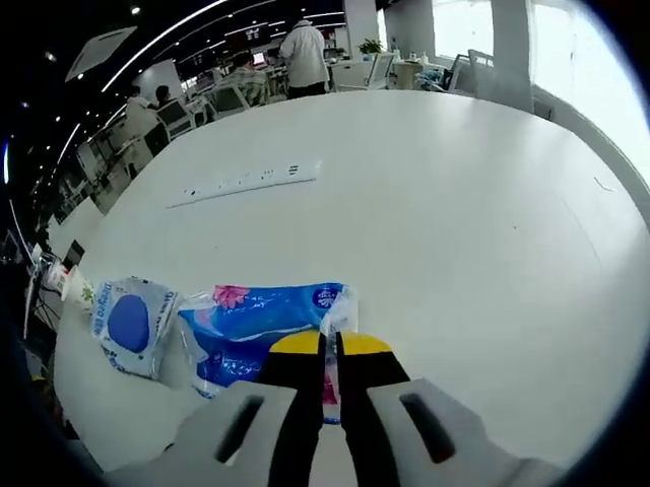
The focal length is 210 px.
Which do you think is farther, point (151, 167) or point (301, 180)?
point (151, 167)

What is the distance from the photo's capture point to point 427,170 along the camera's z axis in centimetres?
27.5

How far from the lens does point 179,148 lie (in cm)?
60.1

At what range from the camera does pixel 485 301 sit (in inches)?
5.72

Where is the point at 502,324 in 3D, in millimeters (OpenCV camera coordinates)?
(148, 72, 128)

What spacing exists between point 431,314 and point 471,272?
0.198 ft

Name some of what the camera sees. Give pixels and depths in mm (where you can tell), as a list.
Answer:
- tabletop (457, 233): 197 mm
- blue pack (266, 324)

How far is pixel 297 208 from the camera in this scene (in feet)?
0.842

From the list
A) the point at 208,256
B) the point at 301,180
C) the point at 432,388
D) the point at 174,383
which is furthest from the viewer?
the point at 301,180

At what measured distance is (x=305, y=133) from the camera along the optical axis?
1.369ft

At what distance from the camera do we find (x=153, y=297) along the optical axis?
0.589 ft

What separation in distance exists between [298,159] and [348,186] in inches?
4.80

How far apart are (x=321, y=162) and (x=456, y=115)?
0.443m

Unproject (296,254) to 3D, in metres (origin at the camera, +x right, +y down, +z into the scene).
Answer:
(-0.032, 0.014, 0.212)

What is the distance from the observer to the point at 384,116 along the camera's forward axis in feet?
1.448

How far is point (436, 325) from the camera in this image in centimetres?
14.5

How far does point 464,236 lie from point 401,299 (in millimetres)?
102

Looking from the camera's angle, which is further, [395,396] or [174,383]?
[174,383]
